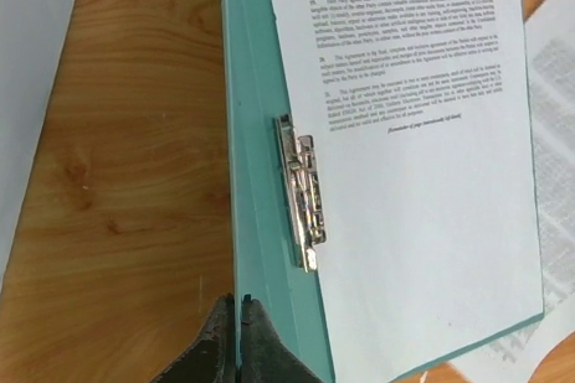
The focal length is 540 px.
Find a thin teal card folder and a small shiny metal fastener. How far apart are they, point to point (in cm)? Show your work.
Thin teal card folder: pixel (256, 129), depth ≈ 31.8 cm
Small shiny metal fastener: pixel (301, 191), depth ≈ 32.9 cm
Offset across the image ≈ 4.5 cm
Depth offset = 32.9 - 31.8 = 1.1 cm
Straight-line distance = sqrt(offset across the image^2 + depth offset^2) = sqrt(4.5^2 + 1.1^2) = 4.6 cm
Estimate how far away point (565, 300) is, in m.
0.461
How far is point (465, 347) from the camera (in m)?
0.420
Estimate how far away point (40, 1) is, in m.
0.269
